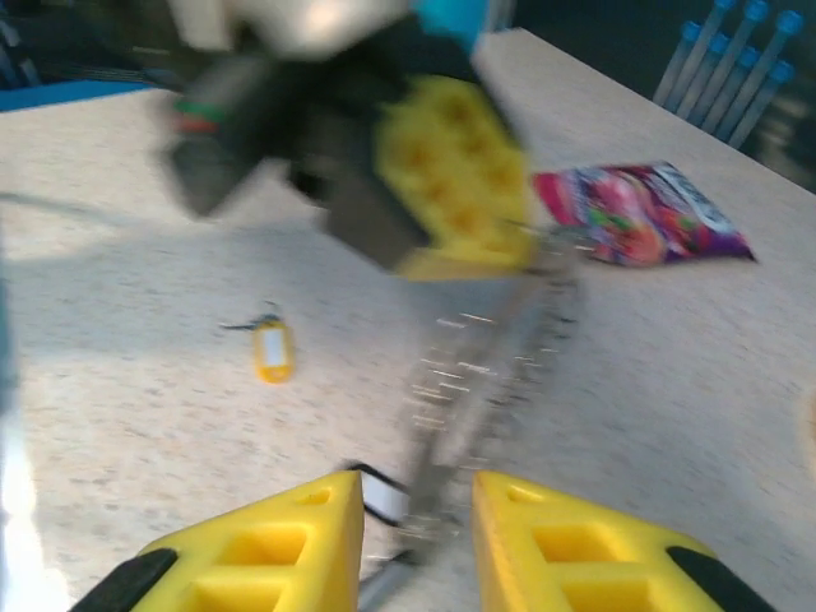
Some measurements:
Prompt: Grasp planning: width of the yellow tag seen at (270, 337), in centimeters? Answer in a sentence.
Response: The span of the yellow tag seen at (270, 337) from edge to edge is 2.4 centimeters.

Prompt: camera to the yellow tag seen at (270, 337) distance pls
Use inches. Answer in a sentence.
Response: Seen from the camera, the yellow tag seen at (270, 337) lies at a depth of 13.2 inches.

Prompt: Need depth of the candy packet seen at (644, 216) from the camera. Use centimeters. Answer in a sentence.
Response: Relative to the camera, the candy packet seen at (644, 216) sits at a depth of 41.5 centimeters.

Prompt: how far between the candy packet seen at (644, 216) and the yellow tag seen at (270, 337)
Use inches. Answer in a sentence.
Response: As the crow flies, the candy packet seen at (644, 216) to the yellow tag seen at (270, 337) is 12.4 inches.

